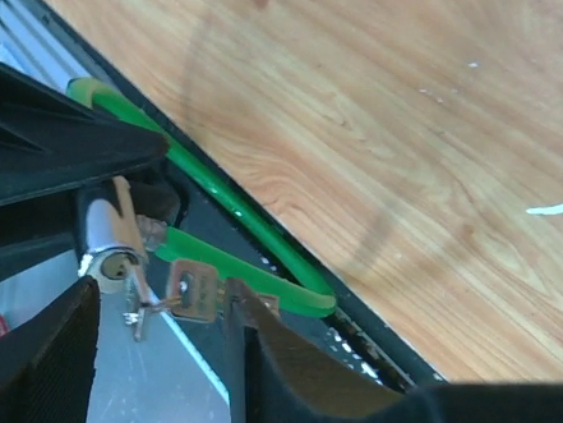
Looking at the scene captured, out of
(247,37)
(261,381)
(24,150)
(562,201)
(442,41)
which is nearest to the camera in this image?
(261,381)

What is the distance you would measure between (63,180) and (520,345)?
0.221 meters

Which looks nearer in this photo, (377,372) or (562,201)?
(562,201)

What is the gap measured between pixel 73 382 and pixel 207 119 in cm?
31.6

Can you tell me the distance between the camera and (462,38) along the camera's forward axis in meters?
0.270

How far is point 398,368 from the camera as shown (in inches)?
12.96

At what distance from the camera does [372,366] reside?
1.108ft

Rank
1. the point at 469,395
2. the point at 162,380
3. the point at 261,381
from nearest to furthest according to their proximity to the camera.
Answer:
the point at 469,395 < the point at 261,381 < the point at 162,380

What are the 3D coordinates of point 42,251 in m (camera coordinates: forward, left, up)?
(0.185, 0.085, -0.014)

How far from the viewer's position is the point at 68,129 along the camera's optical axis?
185 millimetres

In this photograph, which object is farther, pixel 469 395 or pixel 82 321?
pixel 82 321

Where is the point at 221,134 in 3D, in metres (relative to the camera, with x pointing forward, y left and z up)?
(0.390, 0.044, 0.054)

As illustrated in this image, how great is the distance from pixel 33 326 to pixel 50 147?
0.311ft

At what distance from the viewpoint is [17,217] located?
190 mm

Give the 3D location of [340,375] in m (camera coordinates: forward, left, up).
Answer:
(0.083, -0.008, -0.024)

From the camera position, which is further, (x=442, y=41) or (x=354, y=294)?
(x=354, y=294)

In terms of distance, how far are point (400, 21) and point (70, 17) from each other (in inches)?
14.00

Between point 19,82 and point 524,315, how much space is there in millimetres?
241

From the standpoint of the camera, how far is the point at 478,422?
1.36 inches

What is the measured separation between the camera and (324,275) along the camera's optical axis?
0.354 metres

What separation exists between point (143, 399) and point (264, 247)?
24.1 centimetres

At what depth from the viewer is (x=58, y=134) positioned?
183 millimetres

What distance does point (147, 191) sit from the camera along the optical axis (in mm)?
196
